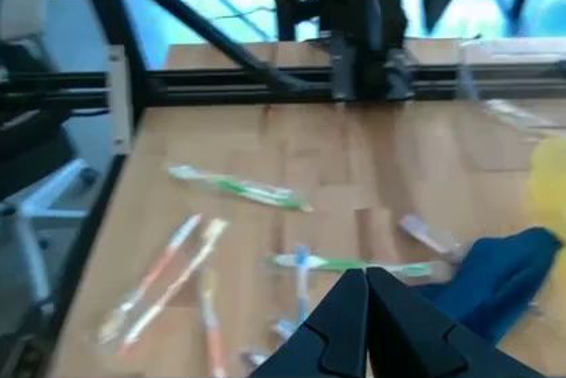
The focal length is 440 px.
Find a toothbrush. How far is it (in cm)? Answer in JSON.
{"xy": [116, 321], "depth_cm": 45.4}
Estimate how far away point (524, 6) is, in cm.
263.8
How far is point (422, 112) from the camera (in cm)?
68.7
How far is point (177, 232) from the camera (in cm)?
53.0
